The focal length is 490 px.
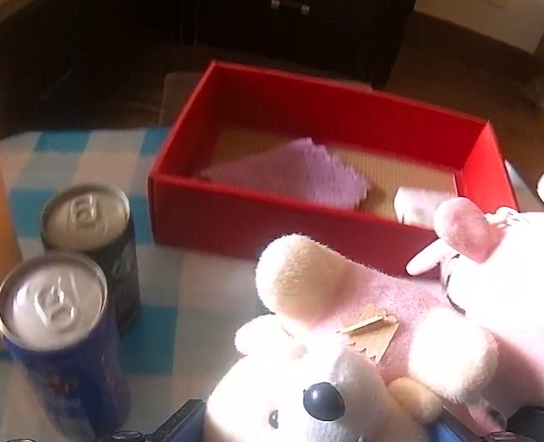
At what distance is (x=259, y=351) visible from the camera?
0.14m

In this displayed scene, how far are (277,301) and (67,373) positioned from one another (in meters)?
0.12

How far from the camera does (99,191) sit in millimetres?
280

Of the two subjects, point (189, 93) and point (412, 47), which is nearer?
point (189, 93)

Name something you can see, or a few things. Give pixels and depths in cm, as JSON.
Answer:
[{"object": "purple cloth", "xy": [291, 174], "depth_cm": 43.8}, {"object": "red box", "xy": [325, 165], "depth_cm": 45.0}]

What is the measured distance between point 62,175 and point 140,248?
11.9 cm

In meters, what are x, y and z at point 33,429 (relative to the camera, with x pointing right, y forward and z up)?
(-0.150, 0.256, -0.121)

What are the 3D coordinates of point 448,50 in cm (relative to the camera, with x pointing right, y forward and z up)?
(53.0, 139.2, 54.7)

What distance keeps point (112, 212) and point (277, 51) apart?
0.99m

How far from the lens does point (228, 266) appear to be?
37.0cm

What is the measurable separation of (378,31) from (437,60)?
381 millimetres

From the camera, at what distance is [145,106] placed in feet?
3.21

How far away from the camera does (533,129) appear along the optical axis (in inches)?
47.11

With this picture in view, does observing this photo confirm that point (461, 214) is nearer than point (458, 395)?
No

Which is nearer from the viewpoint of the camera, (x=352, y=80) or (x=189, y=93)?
(x=189, y=93)

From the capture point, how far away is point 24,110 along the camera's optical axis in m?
0.67

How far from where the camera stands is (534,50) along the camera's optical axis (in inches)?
52.23

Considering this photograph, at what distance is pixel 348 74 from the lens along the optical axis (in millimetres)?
1162
